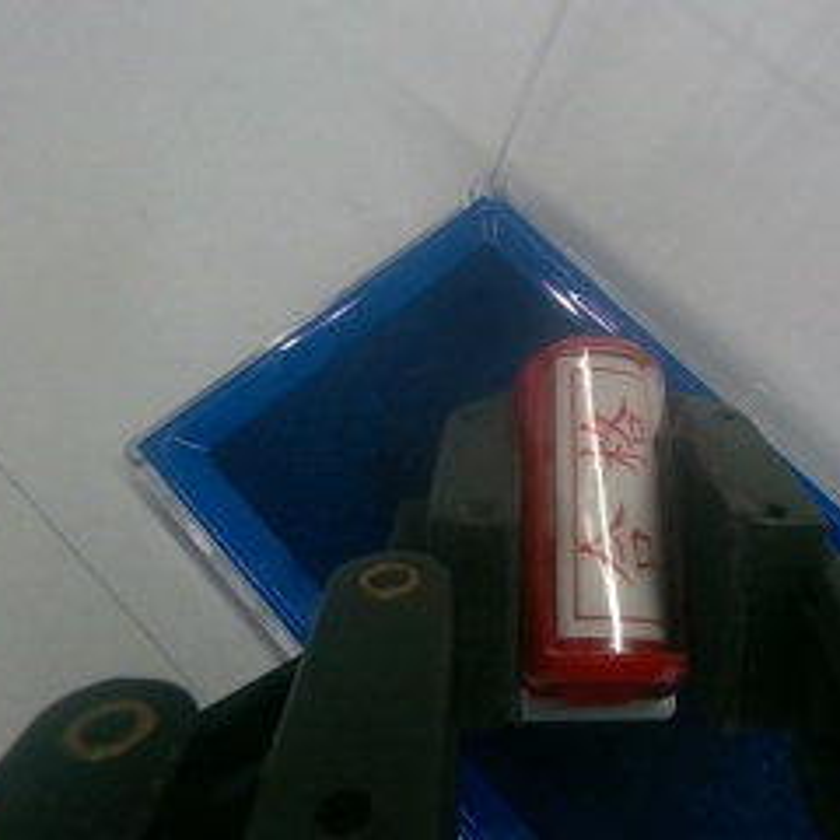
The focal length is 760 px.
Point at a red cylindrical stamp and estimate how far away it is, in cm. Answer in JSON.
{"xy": [603, 659], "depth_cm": 7.8}
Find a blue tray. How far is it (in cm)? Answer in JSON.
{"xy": [292, 460], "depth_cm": 13.0}
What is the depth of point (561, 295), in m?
0.147
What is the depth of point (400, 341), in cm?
14.1
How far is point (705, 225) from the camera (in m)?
0.176
